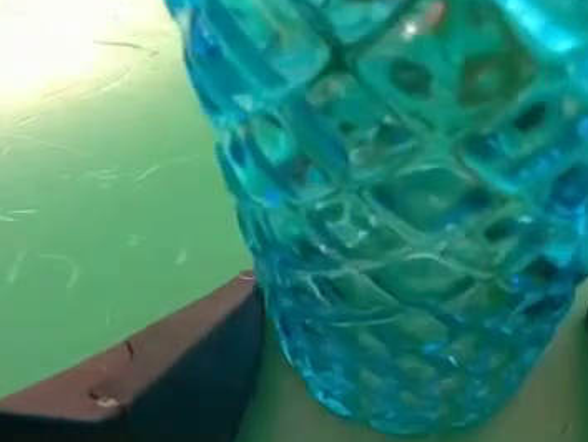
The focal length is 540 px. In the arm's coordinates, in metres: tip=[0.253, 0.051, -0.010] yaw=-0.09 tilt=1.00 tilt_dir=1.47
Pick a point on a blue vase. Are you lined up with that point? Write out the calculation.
Blue vase: at (449, 50)
Going straight down, the gripper lands at: (411, 312)
Offset right in the picture ≈ -0.004 m
Offset up in the picture ≈ -0.011 m, after correcting for the viewing angle (in raw pixels, the point is above the landing spot)
Picture right, in the arm's axes = (cos(yaw), sin(yaw)) = (cos(-0.09), sin(-0.09)) = (0.996, -0.090)
Picture up, in the arm's axes = (-sin(yaw), cos(yaw)) = (0.090, 0.996)
Move = offset right × picture right + offset up × picture up = -0.004 × (0.996, -0.090) + (-0.011) × (0.090, 0.996) = (-0.005, -0.011) m
Goal = tip + move = (0.253, 0.051) + (-0.005, -0.011) = (0.248, 0.040) m
Distance to move = √((-0.005)² + (-0.011)²) = 0.012 m
Lined up (within 0.02 m)? 0.012 < 0.02, so yes
